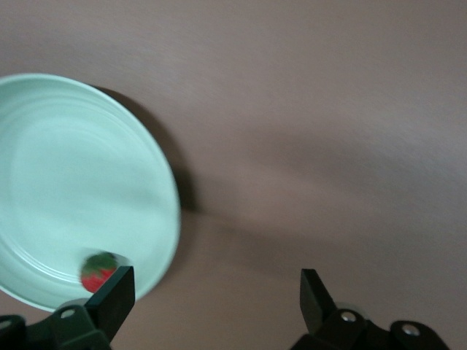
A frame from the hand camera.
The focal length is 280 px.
### Scanning the photo from its left edge to its right, does the centre come after or before the pale mint-green plate @ (x=88, y=189)?
after

### Would you disagree or agree that, from the camera's view, the small red strawberry @ (x=99, y=266) is not on the gripper's right?
agree

### Shifting the gripper to the camera's right: is that moving closer to the small red strawberry @ (x=99, y=266)?
no

